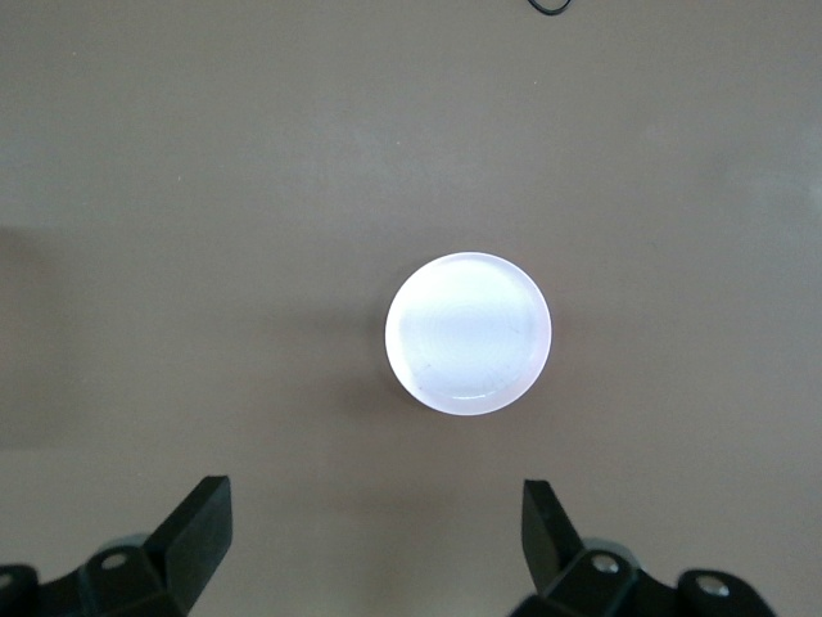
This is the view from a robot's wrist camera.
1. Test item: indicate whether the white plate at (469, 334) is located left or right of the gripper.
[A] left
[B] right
B
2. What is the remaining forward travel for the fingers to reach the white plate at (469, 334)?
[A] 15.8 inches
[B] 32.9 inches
A
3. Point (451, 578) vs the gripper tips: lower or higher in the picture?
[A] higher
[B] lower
B
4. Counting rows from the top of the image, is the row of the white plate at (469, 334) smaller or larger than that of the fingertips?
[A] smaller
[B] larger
A
